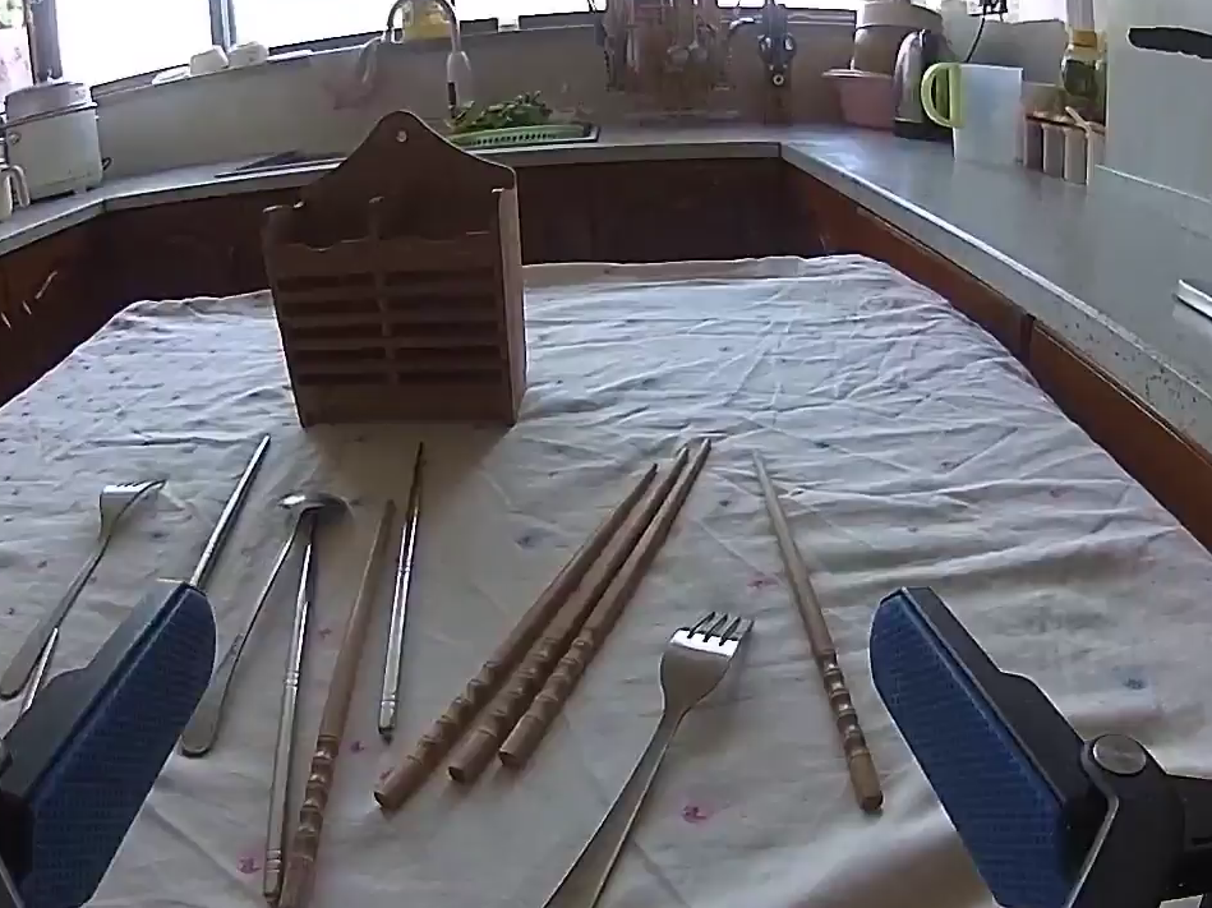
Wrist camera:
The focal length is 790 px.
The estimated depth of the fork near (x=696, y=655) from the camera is 25.4cm.
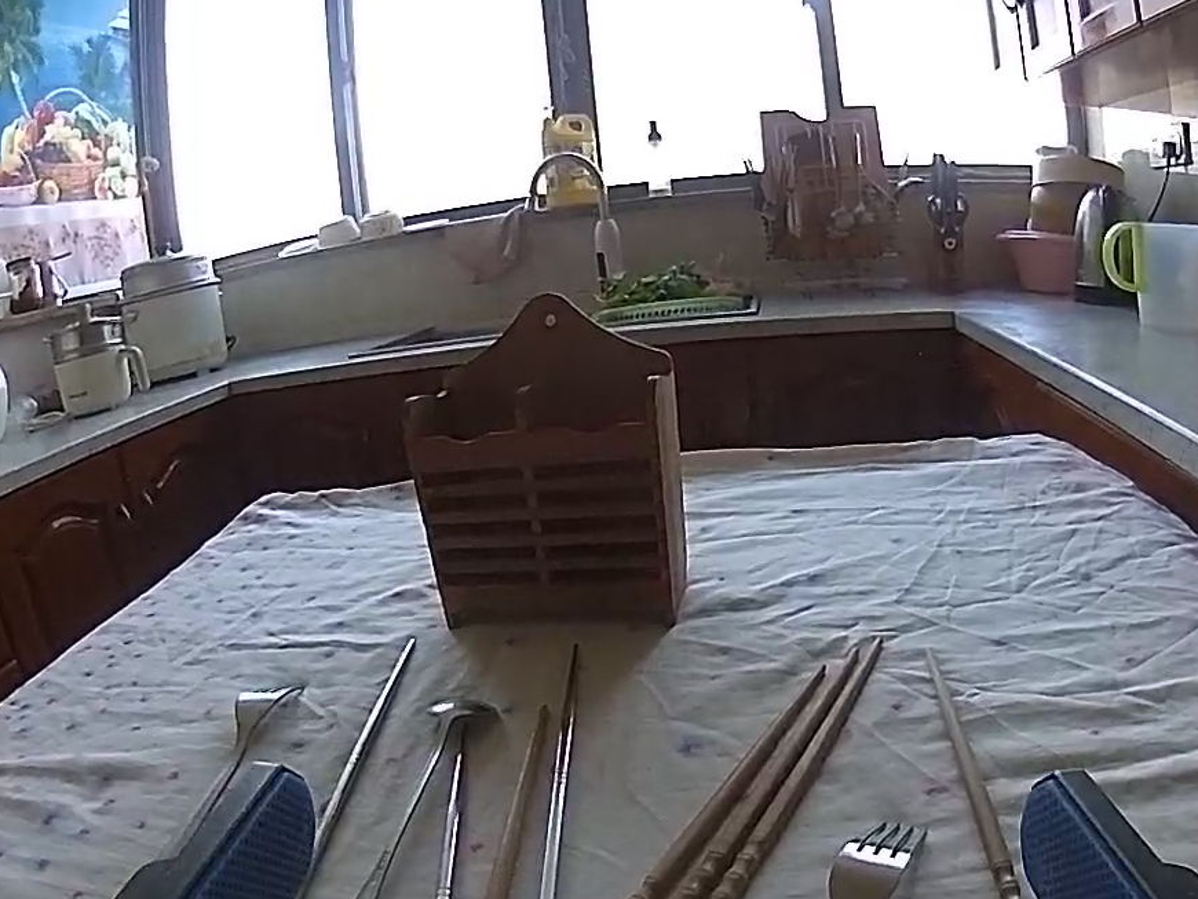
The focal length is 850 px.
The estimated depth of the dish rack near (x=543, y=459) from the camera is 45.8cm.
